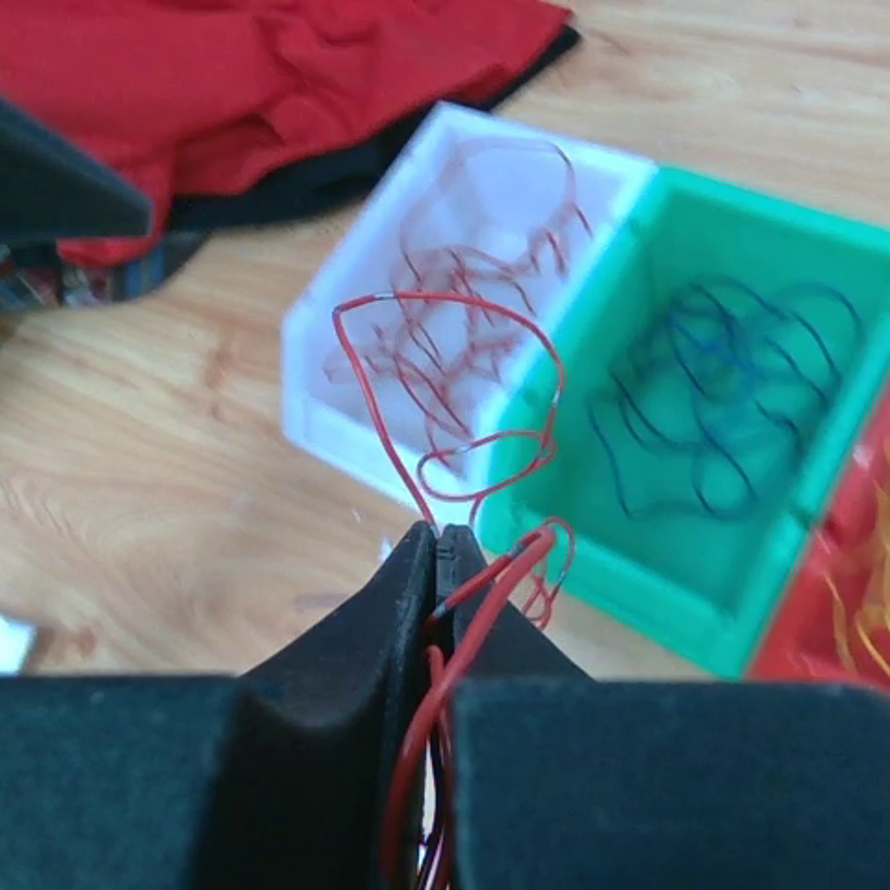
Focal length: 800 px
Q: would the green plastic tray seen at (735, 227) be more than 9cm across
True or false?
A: true
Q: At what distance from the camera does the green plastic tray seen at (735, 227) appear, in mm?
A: 343mm
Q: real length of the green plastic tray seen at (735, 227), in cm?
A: 18cm
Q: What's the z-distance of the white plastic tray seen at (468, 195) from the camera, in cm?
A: 43cm
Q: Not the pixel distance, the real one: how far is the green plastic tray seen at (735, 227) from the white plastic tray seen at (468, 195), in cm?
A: 15cm
